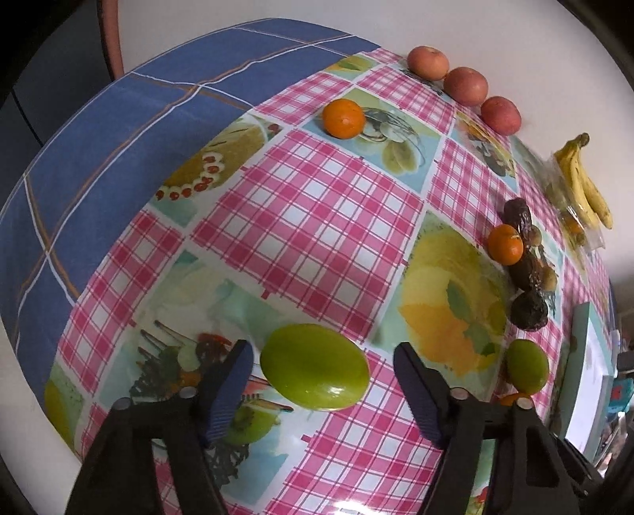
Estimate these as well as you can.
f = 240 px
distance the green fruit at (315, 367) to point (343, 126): 17 centimeters.
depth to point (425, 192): 18 centimeters.
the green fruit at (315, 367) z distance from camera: 9 centimeters.
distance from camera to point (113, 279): 11 centimeters.
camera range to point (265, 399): 12 centimeters.
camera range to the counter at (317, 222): 15 centimeters.
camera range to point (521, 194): 22 centimeters.
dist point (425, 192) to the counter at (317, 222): 10 centimeters.
